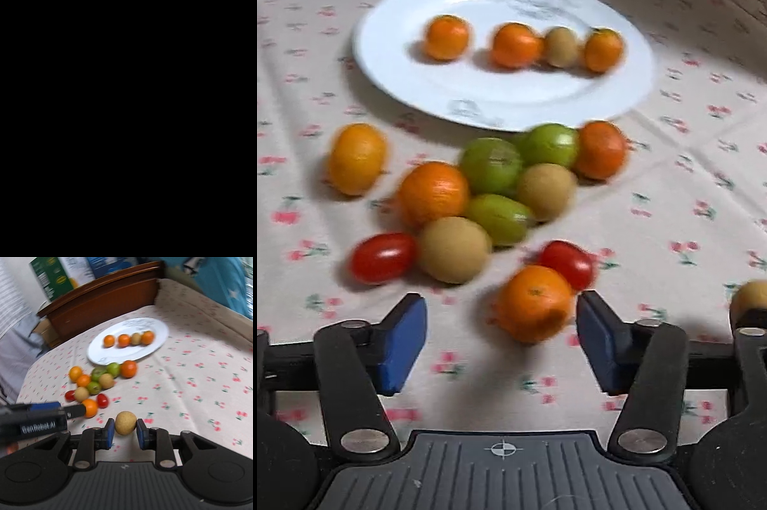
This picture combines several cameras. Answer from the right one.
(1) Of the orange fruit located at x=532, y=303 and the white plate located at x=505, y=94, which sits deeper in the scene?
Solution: The white plate
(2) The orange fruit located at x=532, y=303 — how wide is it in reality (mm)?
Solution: 31 mm
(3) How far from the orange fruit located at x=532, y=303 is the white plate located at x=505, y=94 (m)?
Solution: 0.150 m
